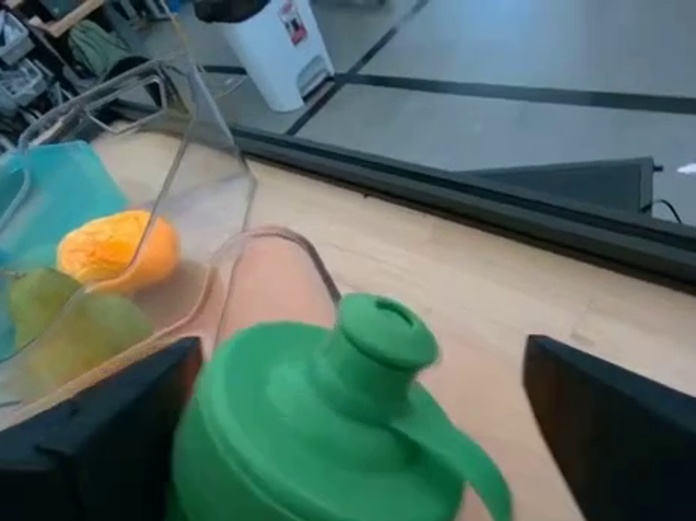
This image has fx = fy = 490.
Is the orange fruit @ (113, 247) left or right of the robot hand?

Left.

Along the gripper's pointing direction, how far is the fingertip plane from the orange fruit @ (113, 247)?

Roughly 22 cm.

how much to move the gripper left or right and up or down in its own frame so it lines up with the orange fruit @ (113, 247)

Left 15 cm, down 4 cm.

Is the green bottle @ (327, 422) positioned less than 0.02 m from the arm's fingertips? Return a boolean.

False

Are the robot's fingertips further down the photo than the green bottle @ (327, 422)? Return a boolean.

False.

